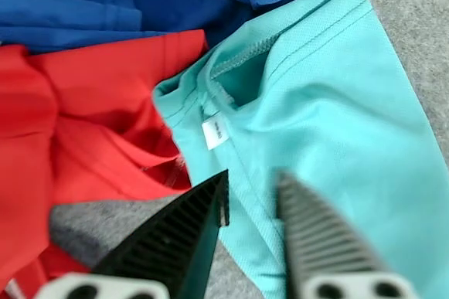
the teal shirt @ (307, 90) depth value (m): 0.19
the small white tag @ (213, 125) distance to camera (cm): 17
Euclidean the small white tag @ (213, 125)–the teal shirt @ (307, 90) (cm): 6
